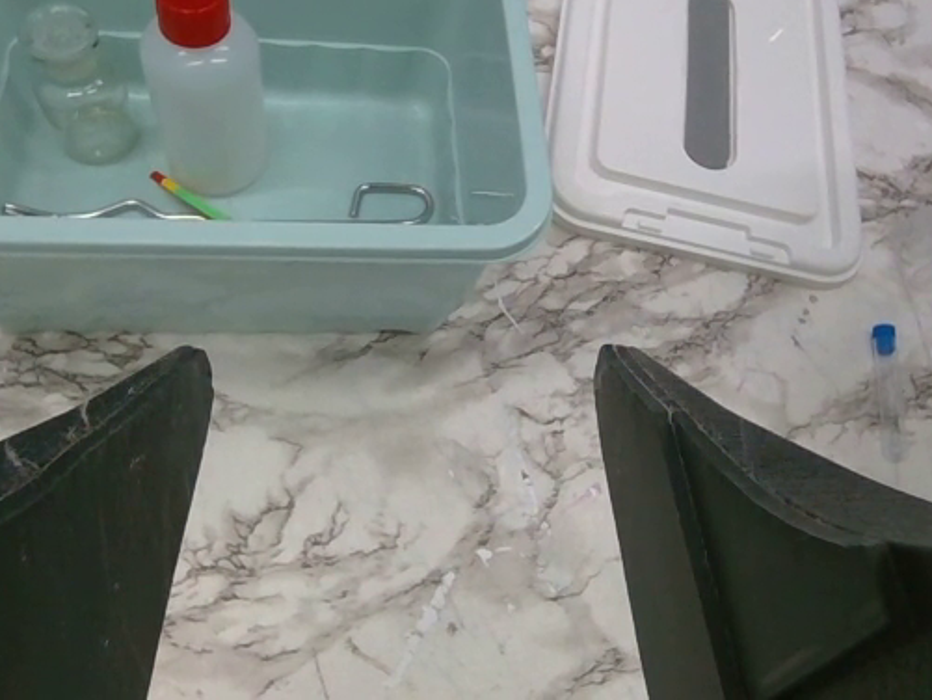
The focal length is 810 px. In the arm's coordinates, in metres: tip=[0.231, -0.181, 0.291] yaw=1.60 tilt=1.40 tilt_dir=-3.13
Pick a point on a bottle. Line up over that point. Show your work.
Bottle: at (199, 40)
Spot straight below the gripper: (342, 589)
Error right in the picture ≈ -0.086 m
Error up in the picture ≈ 0.223 m
Picture right, in the arm's axes = (cos(yaw), sin(yaw)) = (cos(1.60), sin(1.60)) = (-0.029, 1.000)
Picture up, in the arm's axes = (-sin(yaw), cos(yaw)) = (-1.000, -0.029)
Move = error right · picture right + error up · picture up = -0.086 · (-0.029, 1.000) + 0.223 · (-1.000, -0.029) = (-0.221, -0.092) m
New position = tip + move = (0.231, -0.181) + (-0.221, -0.092) = (0.010, -0.273) m
Distance to move = √((-0.221)² + (-0.092)²) = 0.239 m
Already lined up (within 0.02 m)? 0.239 ≥ 0.02, so no
